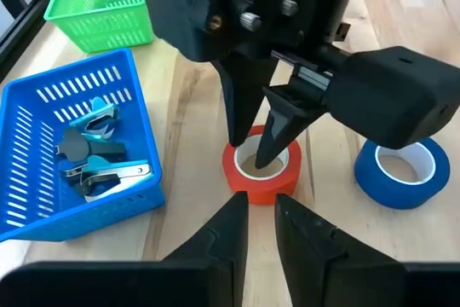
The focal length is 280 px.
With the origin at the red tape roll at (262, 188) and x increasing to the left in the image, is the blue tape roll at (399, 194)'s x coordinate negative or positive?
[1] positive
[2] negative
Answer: 2
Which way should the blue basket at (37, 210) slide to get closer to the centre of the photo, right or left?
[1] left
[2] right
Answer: 2
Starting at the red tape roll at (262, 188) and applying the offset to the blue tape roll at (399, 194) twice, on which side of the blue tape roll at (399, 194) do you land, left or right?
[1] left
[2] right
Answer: 2
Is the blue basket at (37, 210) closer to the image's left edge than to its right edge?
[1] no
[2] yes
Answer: 2
